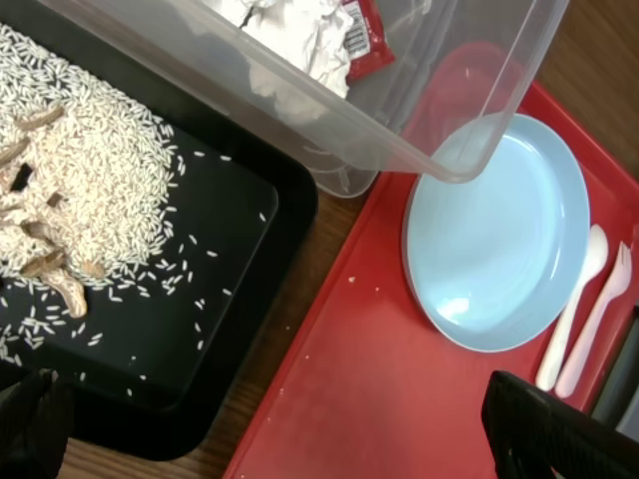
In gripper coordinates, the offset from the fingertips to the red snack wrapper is 0.058 meters right, 0.062 meters up and 0.241 meters forward.
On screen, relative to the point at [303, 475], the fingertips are higher.
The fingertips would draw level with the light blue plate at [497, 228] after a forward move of 0.251 meters.
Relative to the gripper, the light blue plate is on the right.
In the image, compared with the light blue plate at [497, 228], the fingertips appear lower.
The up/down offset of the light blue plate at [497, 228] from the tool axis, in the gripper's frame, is 0.073 meters down.
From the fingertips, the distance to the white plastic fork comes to 0.439 meters.
